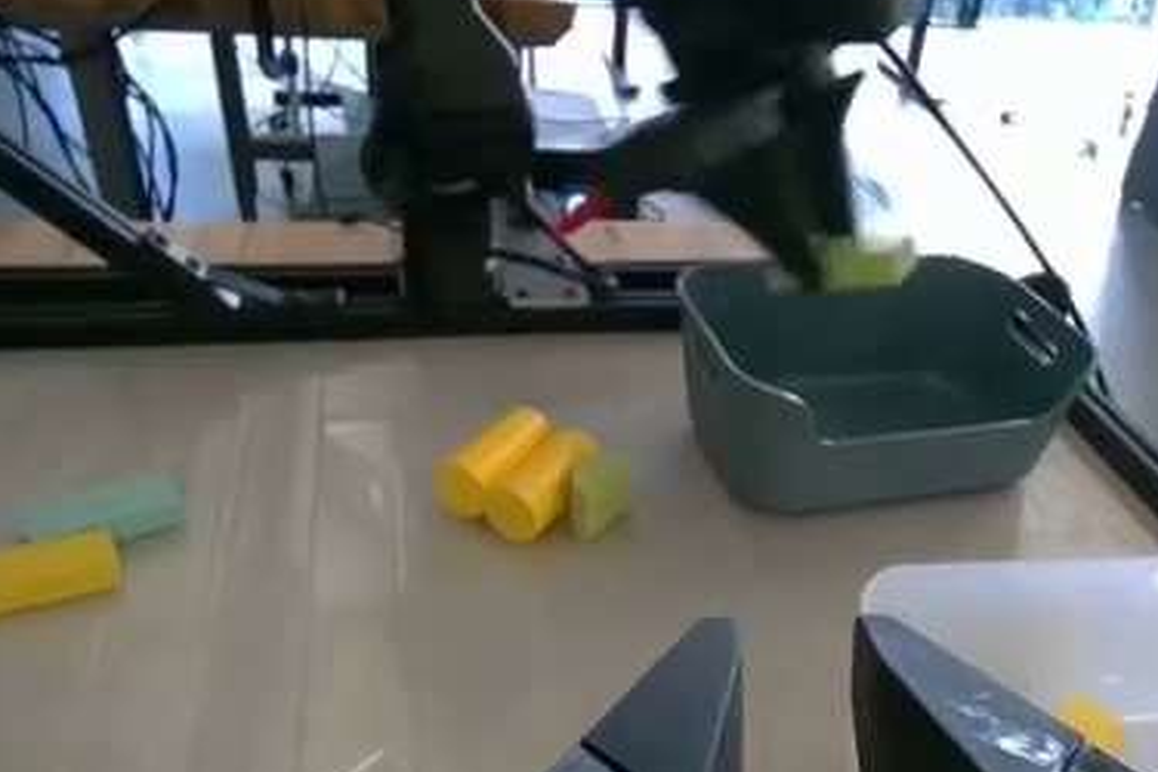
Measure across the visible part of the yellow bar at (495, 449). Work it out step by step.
True size ~ 6.6 cm
Edge pixels: (447, 509), (529, 408)
Size in pixels = sqrt((529 - 447)**2 + (509 - 408)**2) = 130 px
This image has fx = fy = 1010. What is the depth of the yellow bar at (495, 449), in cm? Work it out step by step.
Distance from the camera = focal length * true size / size in pixels = 1010 * 6.6 / 130 = 51.3 cm
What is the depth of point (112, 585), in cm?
41.5
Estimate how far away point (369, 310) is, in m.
0.60
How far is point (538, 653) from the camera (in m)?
0.41
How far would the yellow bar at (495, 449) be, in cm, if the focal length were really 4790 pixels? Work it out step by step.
Distance from the camera = focal length * true size / size in pixels = 4790 * 6.6 / 130 = 243.2 cm
